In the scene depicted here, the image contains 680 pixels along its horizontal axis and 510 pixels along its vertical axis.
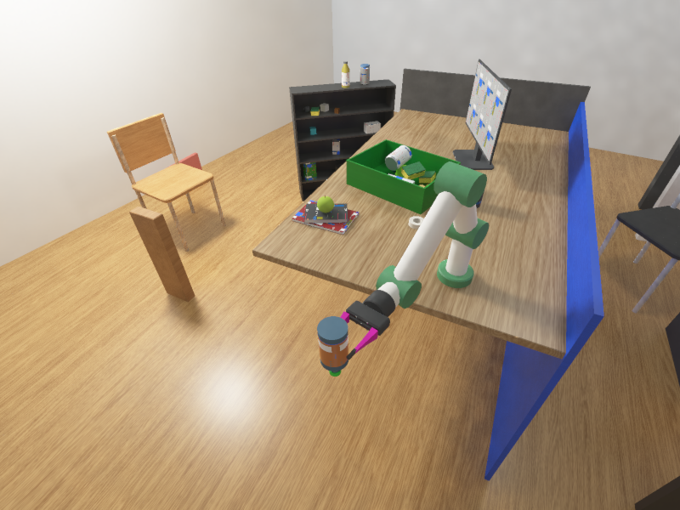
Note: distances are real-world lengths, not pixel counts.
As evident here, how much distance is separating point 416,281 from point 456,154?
117.0 cm

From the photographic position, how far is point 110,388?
6.136ft

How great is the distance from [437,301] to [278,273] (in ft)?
5.24

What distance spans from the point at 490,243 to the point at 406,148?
58.8 cm

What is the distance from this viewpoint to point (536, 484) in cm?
150.1

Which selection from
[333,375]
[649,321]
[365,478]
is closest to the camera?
[333,375]

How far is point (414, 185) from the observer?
55.80 inches

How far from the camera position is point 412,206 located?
4.845 ft

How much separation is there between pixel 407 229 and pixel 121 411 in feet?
5.40

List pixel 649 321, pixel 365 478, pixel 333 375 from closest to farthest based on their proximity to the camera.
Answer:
pixel 333 375 < pixel 365 478 < pixel 649 321

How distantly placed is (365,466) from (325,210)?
1.12 metres

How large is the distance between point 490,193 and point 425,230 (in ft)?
2.76

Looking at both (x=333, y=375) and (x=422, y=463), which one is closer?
(x=333, y=375)

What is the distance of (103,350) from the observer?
2050mm

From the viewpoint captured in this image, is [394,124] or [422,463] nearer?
[422,463]

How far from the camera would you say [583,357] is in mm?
1965

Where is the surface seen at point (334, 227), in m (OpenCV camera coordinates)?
(-0.021, -0.107, 1.391)

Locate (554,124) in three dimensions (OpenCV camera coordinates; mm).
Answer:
(1269, -772, 2121)

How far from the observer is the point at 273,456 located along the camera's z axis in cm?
160.4

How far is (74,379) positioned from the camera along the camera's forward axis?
75.26 inches

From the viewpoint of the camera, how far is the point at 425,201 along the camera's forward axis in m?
1.45

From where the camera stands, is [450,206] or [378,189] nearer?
[450,206]

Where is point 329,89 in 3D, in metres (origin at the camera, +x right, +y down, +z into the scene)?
(-0.081, -1.253, 2.718)
